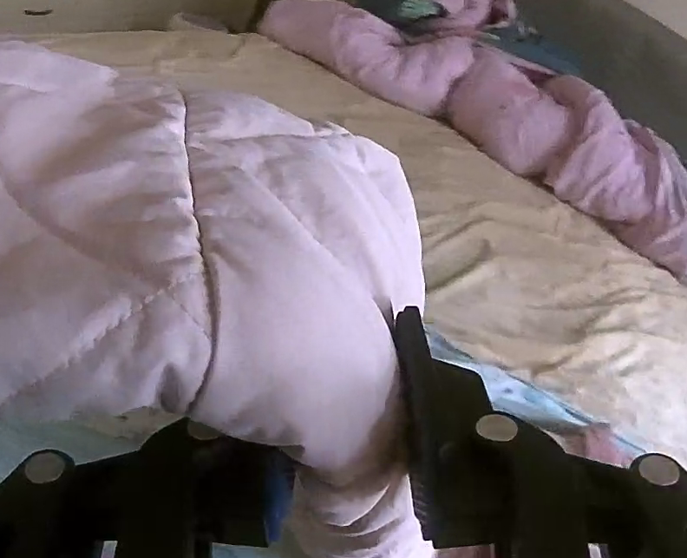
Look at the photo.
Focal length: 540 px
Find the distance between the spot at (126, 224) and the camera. 0.088m
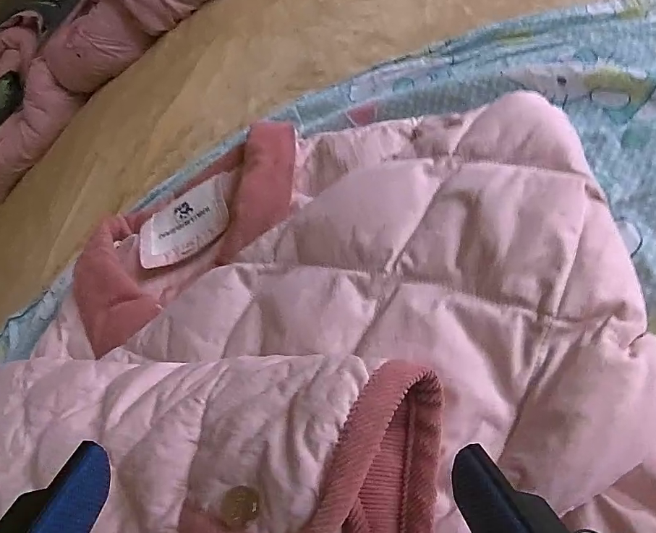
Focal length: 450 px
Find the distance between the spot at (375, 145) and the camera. 0.285m
